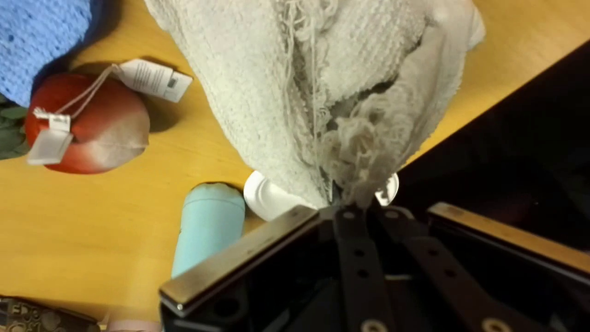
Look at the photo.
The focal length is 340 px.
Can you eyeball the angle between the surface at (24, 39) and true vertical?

69°.

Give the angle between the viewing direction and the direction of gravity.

54°.

